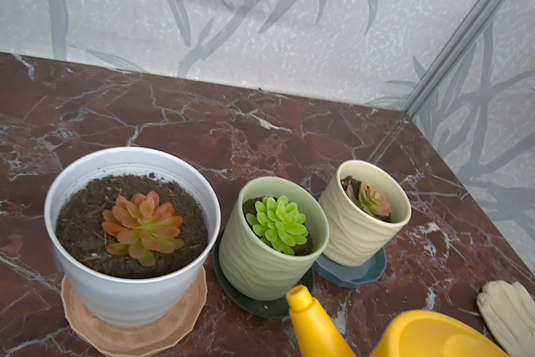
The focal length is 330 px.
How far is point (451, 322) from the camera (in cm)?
20.3
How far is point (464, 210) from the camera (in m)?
0.65
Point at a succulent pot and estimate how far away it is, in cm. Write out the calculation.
Pixel: (261, 271)
Opposite edges: (251, 297), (297, 184)
Size in pixels = √((297 − 251)² + (297 − 184)²) = 122 px
Physical size ≈ 12.8 cm
Depth = focal length × physical size / size in pixels = 330 × 12.8 / 122 = 34.6 cm
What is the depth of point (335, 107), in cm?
73.2
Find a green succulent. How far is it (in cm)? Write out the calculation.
Pixel: (277, 222)
Opposite edges: (254, 204), (305, 241)
Size in pixels = √((305 − 254)² + (241 − 204)²) = 63 px
Physical size ≈ 6.4 cm
Depth = focal length × physical size / size in pixels = 330 × 6.4 / 63 = 33.5 cm
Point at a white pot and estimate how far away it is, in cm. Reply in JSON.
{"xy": [126, 302], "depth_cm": 24.0}
